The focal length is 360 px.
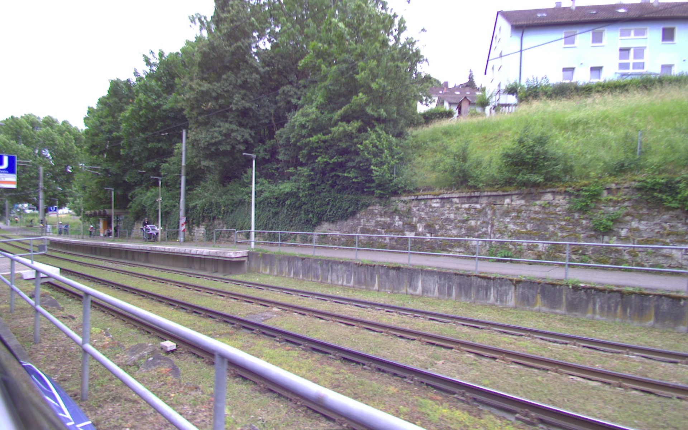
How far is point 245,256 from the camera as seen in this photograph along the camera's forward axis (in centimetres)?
1551

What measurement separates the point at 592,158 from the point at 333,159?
923 cm

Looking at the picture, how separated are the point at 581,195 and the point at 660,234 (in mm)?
1974

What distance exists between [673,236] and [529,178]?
3592 millimetres

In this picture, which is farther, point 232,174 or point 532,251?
point 232,174

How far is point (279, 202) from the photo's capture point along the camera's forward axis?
61.6ft

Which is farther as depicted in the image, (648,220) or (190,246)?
(190,246)

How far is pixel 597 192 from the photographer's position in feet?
32.5

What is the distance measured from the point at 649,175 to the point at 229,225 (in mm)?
19228

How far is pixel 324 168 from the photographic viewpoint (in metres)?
16.6

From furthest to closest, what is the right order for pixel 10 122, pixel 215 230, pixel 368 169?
pixel 10 122 → pixel 215 230 → pixel 368 169

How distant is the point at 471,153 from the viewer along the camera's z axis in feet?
41.4

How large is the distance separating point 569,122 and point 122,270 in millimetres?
21742

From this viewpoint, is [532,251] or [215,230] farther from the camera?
[215,230]

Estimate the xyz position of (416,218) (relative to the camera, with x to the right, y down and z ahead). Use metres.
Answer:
(2.97, 0.18, 13.59)

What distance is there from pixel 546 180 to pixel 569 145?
1.17m

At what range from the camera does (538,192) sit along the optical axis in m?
10.9

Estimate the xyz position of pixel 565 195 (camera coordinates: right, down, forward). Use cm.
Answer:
(665, -53, 1049)

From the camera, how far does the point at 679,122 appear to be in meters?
10.4

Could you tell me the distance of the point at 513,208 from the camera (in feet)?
37.2

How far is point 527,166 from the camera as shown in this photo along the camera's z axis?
11252 mm

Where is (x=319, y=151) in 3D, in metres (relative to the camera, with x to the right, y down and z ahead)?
(-0.87, -2.74, 16.01)

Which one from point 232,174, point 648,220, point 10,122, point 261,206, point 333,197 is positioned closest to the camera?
point 648,220
